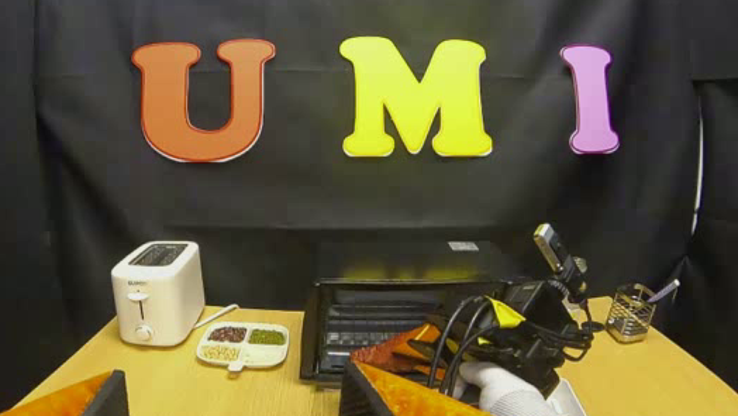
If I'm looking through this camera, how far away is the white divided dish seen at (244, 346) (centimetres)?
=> I'd say 69.5 cm.
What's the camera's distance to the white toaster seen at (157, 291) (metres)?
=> About 0.643 m from the camera.
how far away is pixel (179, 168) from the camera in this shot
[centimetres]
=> 88.8 cm, roughly.
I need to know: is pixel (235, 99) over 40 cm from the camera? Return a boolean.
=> True
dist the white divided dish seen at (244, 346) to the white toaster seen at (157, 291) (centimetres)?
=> ~17.9 cm
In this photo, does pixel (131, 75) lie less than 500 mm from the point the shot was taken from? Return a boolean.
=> False
